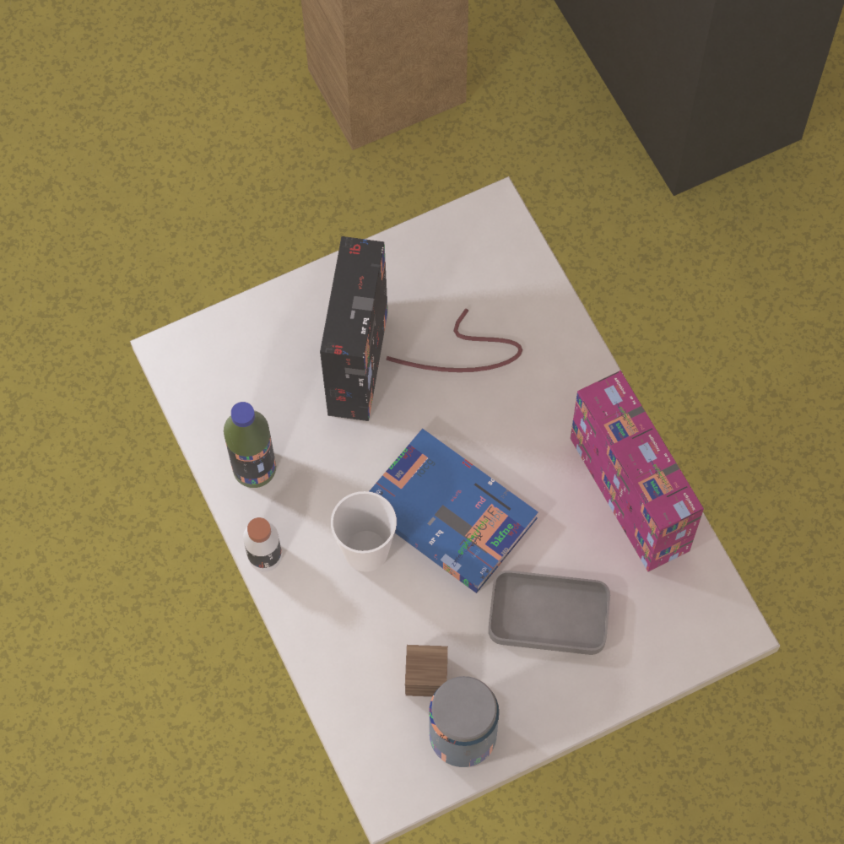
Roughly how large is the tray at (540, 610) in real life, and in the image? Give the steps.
Actual size ≈ 15.5 cm
Endpoints: (490, 605), (608, 619)
Size in pixels = √((608 − 490)² + (619 − 605)²) = 119 px
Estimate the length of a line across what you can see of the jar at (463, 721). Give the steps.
Actual size ≈ 8.6 cm
Endpoints: (429, 721), (498, 721)
Size in pixels = 498 − 429 = 69 px
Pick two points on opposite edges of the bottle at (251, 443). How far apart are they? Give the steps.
Actual size ≈ 5.8 cm
Endpoints: (227, 449), (271, 440)
Size in pixels = √((271 − 227)² + (449 − 440)²) = 45 px
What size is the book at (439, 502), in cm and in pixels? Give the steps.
Actual size ≈ 19.9 cm
Endpoints: (390, 466), (508, 553)
Size in pixels = √((508 − 390)² + (553 − 466)²) = 147 px
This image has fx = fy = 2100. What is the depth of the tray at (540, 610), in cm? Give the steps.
Distance from the camera = focal length × actual size ÷ size in pixels = 2100 × 15.5 ÷ 119 = 273.5 cm
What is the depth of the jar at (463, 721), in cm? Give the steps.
Distance from the camera = focal length × actual size ÷ size in pixels = 2100 × 8.6 ÷ 69 = 261.7 cm
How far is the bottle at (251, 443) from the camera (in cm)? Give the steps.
Distance from the camera = focal length × actual size ÷ size in pixels = 2100 × 5.8 ÷ 45 = 270.7 cm
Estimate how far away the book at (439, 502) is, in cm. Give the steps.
Distance from the camera = focal length × actual size ÷ size in pixels = 2100 × 19.9 ÷ 147 = 284.3 cm
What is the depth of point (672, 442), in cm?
384.1
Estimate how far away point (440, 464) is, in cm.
281.1
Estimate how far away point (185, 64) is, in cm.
416.3
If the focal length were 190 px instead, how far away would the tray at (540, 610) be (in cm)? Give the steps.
Distance from the camera = focal length × actual size ÷ size in pixels = 190 × 15.5 ÷ 119 = 24.7 cm
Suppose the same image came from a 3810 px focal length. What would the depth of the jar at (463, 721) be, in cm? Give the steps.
Distance from the camera = focal length × actual size ÷ size in pixels = 3810 × 8.6 ÷ 69 = 474.9 cm
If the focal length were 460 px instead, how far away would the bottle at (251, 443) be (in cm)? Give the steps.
Distance from the camera = focal length × actual size ÷ size in pixels = 460 × 5.8 ÷ 45 = 59.3 cm
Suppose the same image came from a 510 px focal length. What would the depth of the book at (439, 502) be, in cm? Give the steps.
Distance from the camera = focal length × actual size ÷ size in pixels = 510 × 19.9 ÷ 147 = 69.0 cm
